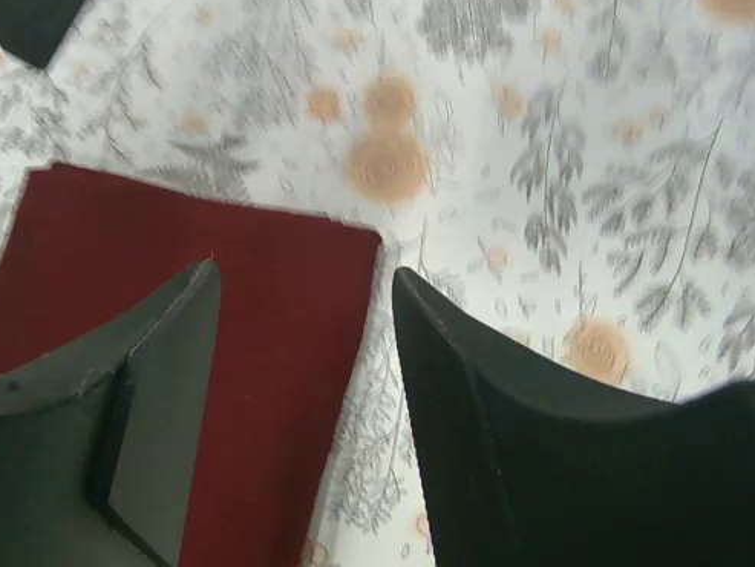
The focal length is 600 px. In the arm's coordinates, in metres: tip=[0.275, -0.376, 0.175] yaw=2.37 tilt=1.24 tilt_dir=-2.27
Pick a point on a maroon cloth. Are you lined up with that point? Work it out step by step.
Maroon cloth: at (98, 238)
Spot straight below the gripper: (369, 353)
Offset right in the image: about -0.153 m
Offset up in the image: about 0.066 m
Image right, in the arm's axes = (cos(yaw), sin(yaw)) = (cos(2.37), sin(2.37)) = (-0.717, 0.697)
Image up, in the arm's axes = (-sin(yaw), cos(yaw)) = (-0.697, -0.717)
Move = offset right * image right + offset up * image up = -0.153 * (-0.717, 0.697) + 0.066 * (-0.697, -0.717) = (0.064, -0.154) m
New position = tip + move = (0.275, -0.376) + (0.064, -0.154) = (0.339, -0.530) m
Distance to move = sqrt(0.064^2 + (-0.154)^2) = 0.167 m
Lined up (within 0.02 m)? 0.167 >= 0.02, so no
